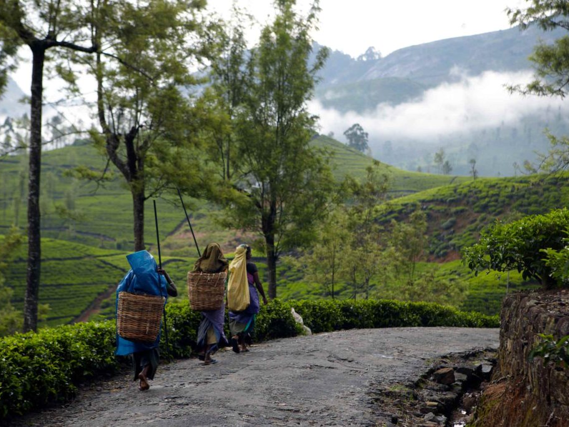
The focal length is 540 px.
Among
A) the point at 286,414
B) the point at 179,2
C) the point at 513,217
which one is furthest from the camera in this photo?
the point at 513,217

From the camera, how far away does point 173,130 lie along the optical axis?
17.2m

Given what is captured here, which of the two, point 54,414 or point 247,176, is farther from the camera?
point 247,176

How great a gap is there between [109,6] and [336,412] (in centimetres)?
1361

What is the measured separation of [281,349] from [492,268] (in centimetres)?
436

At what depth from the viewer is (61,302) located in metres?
56.0

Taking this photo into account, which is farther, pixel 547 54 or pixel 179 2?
pixel 547 54

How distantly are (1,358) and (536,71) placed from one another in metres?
22.0

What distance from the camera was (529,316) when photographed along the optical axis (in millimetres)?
6239

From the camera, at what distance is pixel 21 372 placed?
21.8 feet

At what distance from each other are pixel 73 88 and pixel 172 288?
12.1 m

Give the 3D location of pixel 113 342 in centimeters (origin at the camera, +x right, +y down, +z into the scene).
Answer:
(-285, 216, 907)

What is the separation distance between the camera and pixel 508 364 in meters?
7.66

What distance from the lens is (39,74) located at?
14.2 m

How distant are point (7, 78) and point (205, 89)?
6173 mm

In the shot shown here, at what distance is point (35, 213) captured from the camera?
13.7m

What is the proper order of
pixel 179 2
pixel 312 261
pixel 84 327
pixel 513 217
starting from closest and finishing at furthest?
pixel 84 327 < pixel 179 2 < pixel 312 261 < pixel 513 217

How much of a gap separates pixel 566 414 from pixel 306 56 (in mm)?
17535

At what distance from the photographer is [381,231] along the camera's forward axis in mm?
50547

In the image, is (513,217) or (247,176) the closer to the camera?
(247,176)

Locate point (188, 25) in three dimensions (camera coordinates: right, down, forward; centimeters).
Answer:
(-307, -604, 1740)

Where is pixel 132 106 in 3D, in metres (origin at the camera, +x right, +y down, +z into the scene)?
(-4.74, -3.33, 16.90)

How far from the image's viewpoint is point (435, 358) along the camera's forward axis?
10.8 m
